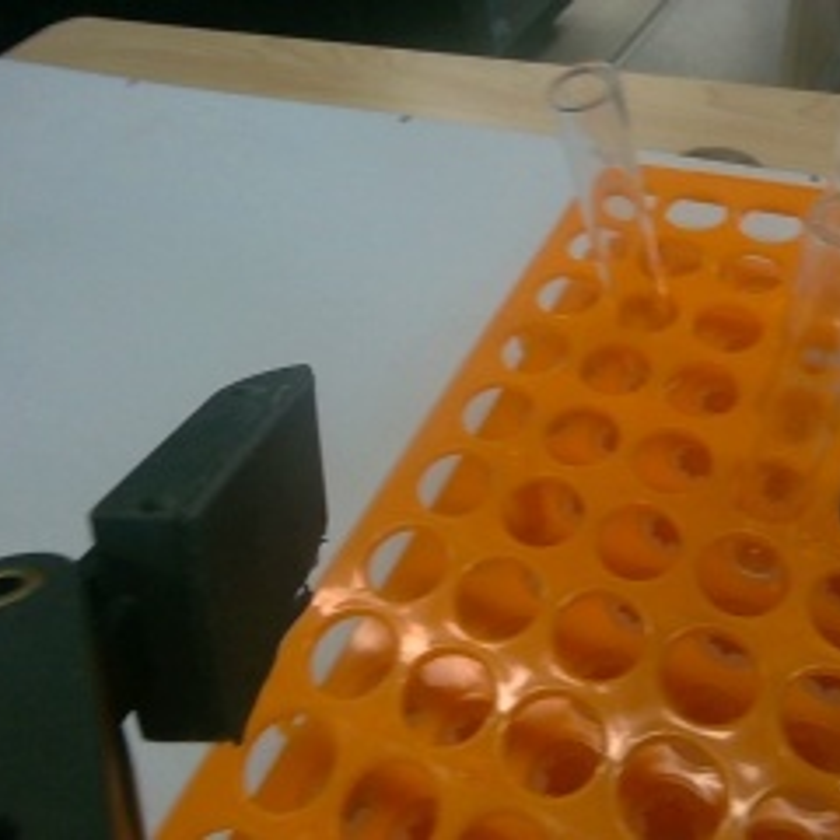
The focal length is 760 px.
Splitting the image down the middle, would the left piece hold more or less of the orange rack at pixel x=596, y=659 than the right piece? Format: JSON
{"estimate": "less"}
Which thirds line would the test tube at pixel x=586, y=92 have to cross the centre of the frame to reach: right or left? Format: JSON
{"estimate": "left"}
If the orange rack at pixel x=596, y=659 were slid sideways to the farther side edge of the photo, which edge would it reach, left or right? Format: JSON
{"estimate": "left"}
